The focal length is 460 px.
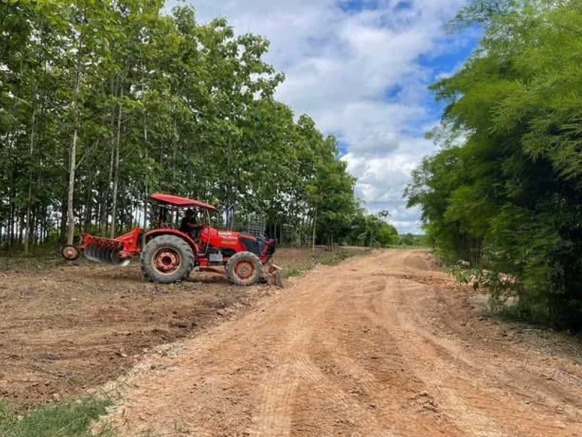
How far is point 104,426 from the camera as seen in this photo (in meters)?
3.31

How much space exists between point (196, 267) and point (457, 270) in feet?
20.5

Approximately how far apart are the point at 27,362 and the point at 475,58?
9.02 m

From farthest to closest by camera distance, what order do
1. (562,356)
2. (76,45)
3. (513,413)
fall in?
1. (76,45)
2. (562,356)
3. (513,413)

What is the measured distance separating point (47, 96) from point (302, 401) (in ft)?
43.4

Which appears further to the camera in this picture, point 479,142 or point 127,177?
point 127,177

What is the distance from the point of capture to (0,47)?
36.3ft

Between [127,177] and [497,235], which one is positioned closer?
[497,235]

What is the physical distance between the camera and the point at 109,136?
1339 cm

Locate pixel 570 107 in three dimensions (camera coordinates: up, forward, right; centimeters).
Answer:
(141, 592, 357)

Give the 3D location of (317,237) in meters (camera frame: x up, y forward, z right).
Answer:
(-1.78, 43.23, 2.51)

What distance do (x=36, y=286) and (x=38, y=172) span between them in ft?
25.8

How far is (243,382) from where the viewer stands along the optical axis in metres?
4.36

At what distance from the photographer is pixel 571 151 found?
19.3 feet

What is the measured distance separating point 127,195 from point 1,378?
16.9 m

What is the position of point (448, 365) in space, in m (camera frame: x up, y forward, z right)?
(-1.60, 5.06, 1.71)

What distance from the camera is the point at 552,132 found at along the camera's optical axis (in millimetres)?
6341

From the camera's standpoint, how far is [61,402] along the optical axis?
372 centimetres

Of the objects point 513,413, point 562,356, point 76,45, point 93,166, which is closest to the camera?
point 513,413

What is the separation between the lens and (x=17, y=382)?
13.3ft

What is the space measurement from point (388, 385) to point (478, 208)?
17.3 ft

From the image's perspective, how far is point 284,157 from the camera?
71.8 feet

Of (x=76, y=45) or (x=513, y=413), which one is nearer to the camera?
(x=513, y=413)
